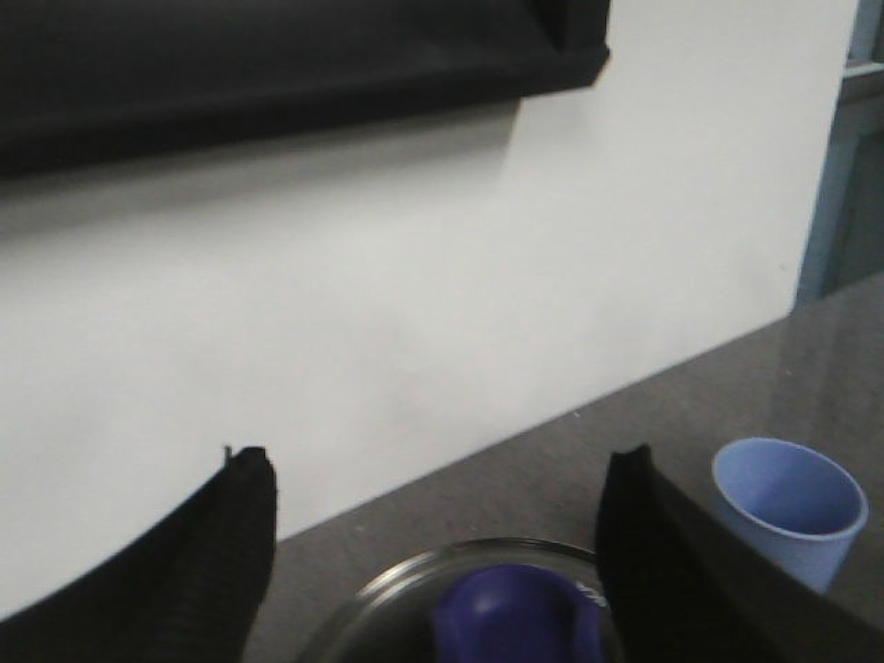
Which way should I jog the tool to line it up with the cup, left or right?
right
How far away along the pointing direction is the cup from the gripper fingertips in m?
0.258 m
